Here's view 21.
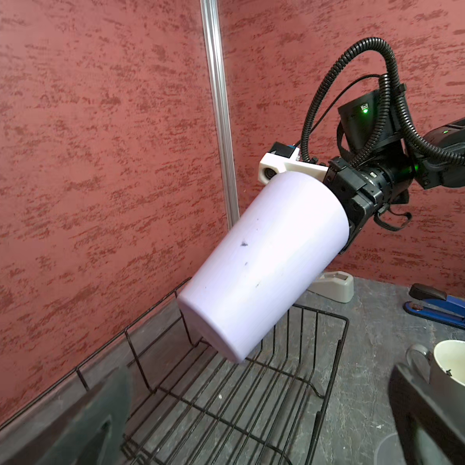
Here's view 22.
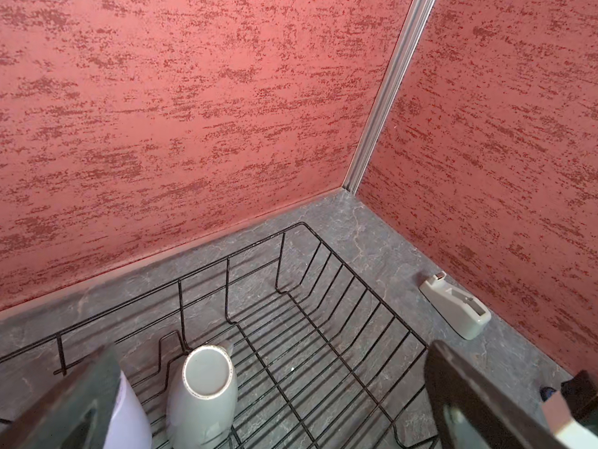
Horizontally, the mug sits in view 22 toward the left.
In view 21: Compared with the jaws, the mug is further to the right in the image.
